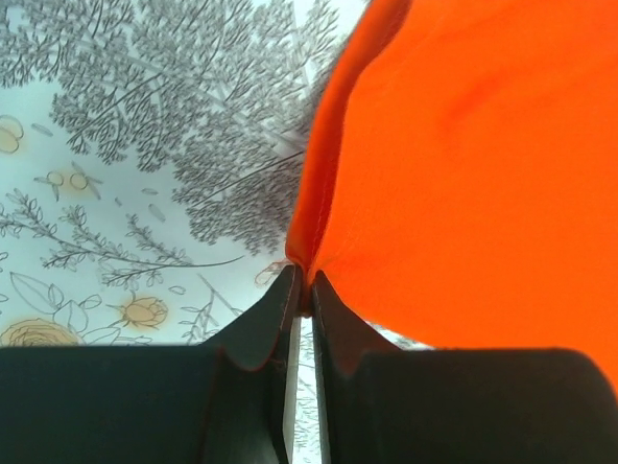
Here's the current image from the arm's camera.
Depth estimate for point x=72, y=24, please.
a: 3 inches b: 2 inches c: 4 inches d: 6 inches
d: 6 inches
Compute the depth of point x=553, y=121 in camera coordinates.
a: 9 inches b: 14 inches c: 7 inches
c: 7 inches
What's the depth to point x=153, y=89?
6 inches
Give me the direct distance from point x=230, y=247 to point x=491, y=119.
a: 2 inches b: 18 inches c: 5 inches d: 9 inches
c: 5 inches
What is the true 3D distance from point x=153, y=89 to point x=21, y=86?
2 inches
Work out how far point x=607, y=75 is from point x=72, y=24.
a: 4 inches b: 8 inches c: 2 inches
b: 8 inches
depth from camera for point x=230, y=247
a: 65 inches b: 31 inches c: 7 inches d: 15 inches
c: 7 inches
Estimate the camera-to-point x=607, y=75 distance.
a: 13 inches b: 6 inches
b: 6 inches
